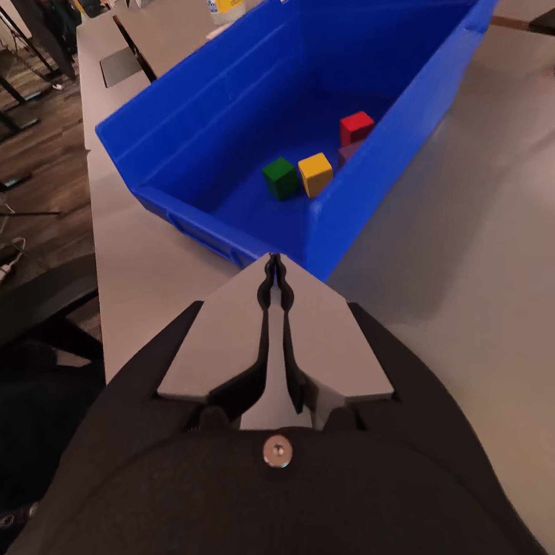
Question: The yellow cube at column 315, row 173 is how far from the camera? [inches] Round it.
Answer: 9 inches

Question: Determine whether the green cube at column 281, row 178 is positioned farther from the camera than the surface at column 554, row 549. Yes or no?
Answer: yes

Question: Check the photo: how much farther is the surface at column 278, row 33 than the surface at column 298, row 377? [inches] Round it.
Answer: 8 inches

